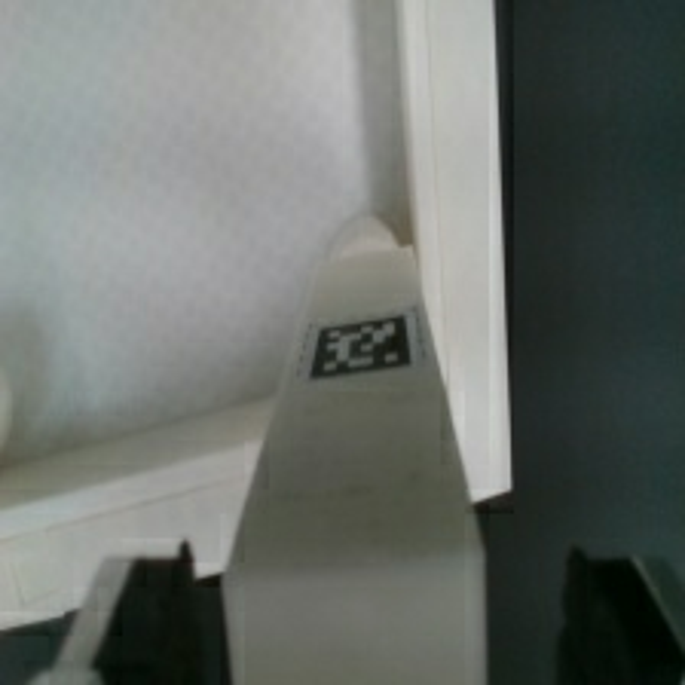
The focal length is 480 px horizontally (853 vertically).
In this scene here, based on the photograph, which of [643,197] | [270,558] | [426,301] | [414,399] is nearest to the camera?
[270,558]

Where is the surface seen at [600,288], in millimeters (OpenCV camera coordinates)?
(101, -11, 194)

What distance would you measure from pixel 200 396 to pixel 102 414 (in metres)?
0.041

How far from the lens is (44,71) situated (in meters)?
0.178

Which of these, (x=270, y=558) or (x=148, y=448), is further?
(x=148, y=448)

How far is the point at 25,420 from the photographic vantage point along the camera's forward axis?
0.200 m

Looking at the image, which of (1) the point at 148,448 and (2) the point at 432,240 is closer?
(2) the point at 432,240

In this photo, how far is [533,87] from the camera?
0.591 feet

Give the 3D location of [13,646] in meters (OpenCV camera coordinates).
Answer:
(-0.153, 0.080, 0.220)

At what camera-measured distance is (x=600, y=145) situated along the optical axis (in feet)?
0.603

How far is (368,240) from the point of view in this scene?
174mm

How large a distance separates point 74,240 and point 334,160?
10.2 cm

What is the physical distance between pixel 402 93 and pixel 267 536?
11.9 cm

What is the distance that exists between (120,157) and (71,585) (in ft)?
0.307

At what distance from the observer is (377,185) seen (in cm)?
18.5

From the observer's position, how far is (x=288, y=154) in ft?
0.600

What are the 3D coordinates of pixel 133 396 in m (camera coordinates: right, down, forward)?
(-0.088, 0.014, 0.199)

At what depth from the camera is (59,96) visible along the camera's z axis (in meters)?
0.179

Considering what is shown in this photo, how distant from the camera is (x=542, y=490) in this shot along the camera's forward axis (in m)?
0.208

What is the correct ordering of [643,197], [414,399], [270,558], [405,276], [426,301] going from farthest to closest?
[643,197] → [426,301] → [405,276] → [414,399] → [270,558]

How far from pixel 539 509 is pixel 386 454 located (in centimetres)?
15.4

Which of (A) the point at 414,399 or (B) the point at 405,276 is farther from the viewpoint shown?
(B) the point at 405,276

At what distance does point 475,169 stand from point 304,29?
6.8cm
